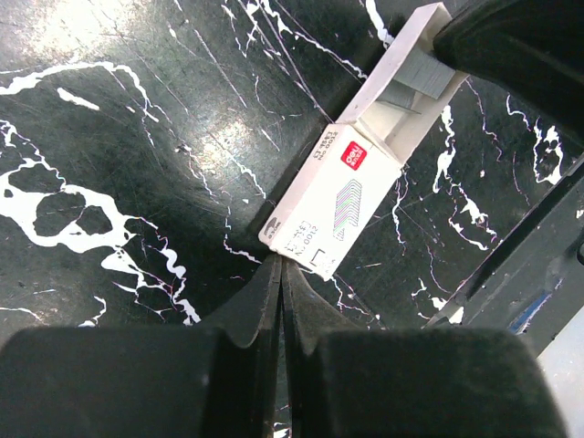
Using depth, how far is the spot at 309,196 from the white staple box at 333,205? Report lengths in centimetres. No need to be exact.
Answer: 1 centimetre
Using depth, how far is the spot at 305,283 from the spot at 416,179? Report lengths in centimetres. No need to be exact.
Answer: 9 centimetres
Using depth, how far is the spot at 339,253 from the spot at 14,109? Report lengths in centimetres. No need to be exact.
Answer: 11 centimetres
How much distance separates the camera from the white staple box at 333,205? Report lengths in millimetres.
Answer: 133 millimetres
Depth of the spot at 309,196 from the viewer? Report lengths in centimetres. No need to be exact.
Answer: 13 centimetres
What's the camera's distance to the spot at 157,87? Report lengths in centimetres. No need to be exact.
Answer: 11 centimetres
